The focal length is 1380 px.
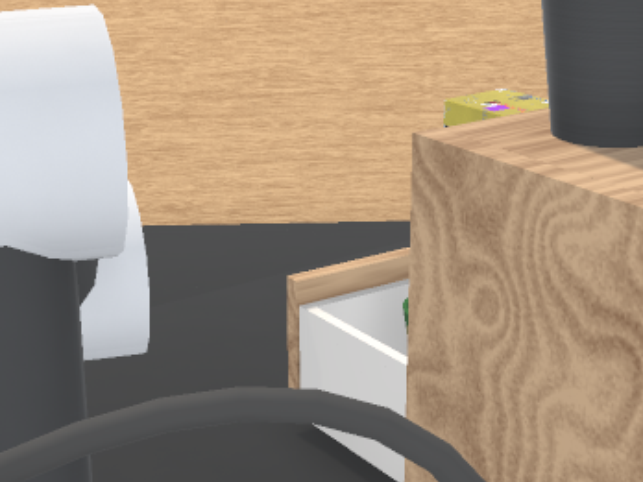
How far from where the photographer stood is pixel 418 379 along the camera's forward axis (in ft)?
2.574

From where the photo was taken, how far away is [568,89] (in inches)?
28.10

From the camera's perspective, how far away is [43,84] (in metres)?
0.451

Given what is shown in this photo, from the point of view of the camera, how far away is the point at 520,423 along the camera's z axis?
717 millimetres

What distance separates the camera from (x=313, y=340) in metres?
0.922

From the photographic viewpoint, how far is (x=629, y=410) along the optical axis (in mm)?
650

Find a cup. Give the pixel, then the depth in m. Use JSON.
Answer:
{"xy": [619, 30], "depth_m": 0.688}

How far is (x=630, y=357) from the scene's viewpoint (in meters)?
0.642

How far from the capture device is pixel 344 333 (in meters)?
0.887
